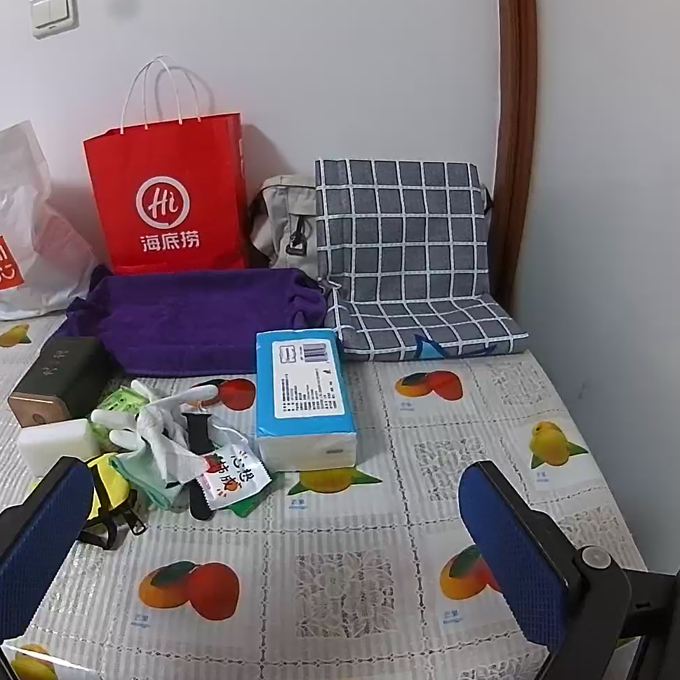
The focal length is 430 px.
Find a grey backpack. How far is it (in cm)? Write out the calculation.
Location: (285, 201)
Edge pixels: (282, 175), (284, 267)
Apparent span = sqrt((284 - 282)**2 + (267 - 175)**2) = 92 px
True span ~ 14.5 cm
Depth = focal length * true span / apparent span = 430 * 14.5 / 92 = 67.8 cm
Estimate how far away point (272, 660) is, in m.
0.255
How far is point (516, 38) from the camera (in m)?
0.530
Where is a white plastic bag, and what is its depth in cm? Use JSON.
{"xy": [28, 264], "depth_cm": 58.6}
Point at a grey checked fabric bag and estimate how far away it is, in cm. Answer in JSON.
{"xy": [398, 229], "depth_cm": 59.9}
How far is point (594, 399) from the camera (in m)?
0.535
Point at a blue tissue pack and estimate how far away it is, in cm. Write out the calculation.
Location: (304, 419)
Edge pixels: (256, 402), (348, 397)
Apparent span = sqrt((348 - 256)**2 + (402 - 397)**2) = 92 px
True span ~ 8.8 cm
Depth = focal length * true span / apparent span = 430 * 8.8 / 92 = 41.1 cm
